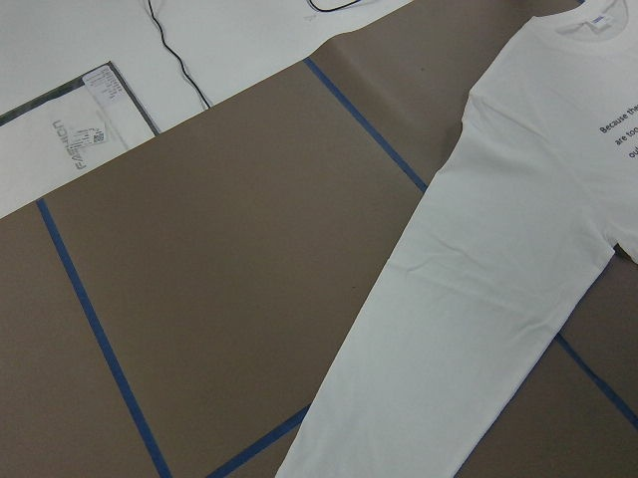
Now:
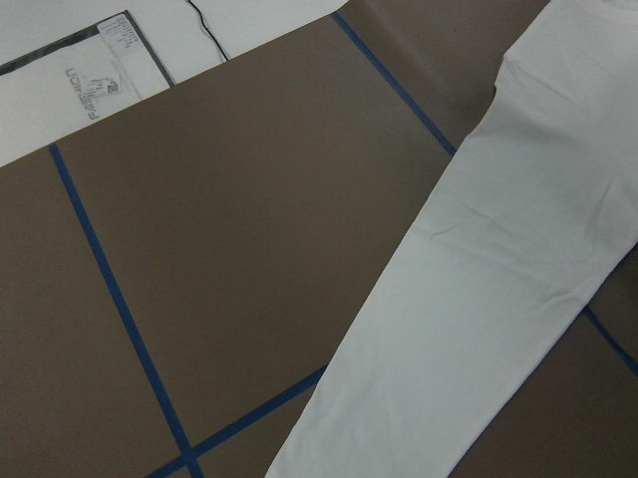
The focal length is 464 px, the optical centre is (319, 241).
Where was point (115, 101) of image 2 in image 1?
[101, 150]
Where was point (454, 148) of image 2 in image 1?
[425, 185]
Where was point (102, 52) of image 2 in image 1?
[87, 103]
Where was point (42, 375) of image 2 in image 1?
[34, 428]
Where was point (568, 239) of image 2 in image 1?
[538, 268]
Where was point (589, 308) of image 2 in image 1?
[561, 335]
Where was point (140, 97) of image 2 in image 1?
[125, 146]
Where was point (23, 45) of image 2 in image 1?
[11, 100]
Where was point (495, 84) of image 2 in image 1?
[462, 120]
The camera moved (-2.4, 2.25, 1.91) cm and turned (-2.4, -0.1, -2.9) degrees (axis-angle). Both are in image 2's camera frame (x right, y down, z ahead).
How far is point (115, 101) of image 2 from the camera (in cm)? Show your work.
Same point in image 1: (101, 150)
Lens distortion: small
Corrected for the turn = (101, 150) rotated by (2.4, 0.1, 2.9) degrees = (105, 119)
Parallax in y = 119 - 101 = 18 px
Pixels from centre = 119 - 241 = -122 px
Depth = (focal length * move down - pixels from centre * move ahead) / parallax = (464 * 2.25 - (-122) * 1.91) / 18 = (1044 - (-233.02)) / 18 = 1277.02 / 18 = 70.9 cm
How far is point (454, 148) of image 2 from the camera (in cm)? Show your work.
Same point in image 1: (425, 185)
Lens distortion: small
Corrected for the turn = (425, 185) rotated by (2.4, 0.1, 2.9) degrees = (430, 171)
Parallax in x = 430 - 454 = -24 px
Pixels from centre = 430 - 319 = 111 px
Depth = (focal length * move right - pixels from centre * move ahead) / parallax = (464 * (-2.4) - 111 * 1.91) / (-24) = (-1113.6 - 212.01) / (-24) = -1325.61 / (-24) = 55.2 cm
